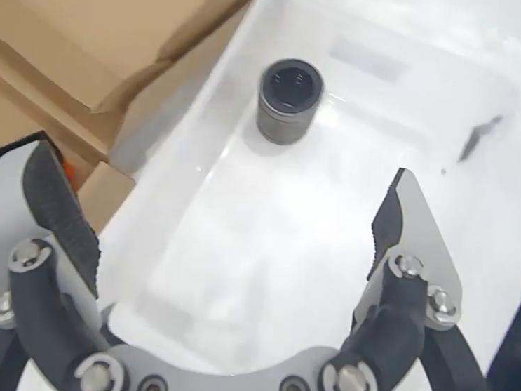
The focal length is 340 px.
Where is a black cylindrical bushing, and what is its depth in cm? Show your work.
Location: (289, 101)
Edges: (258, 89), (316, 113)
Apparent size = √((316 − 258)² + (113 − 89)²) = 63 px
Actual size ≈ 4.8 cm
Depth = focal length × actual size / apparent size = 340 × 4.8 / 63 = 25.9 cm
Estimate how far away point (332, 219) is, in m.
0.298
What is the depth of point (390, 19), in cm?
34.9
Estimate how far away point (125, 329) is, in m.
0.283
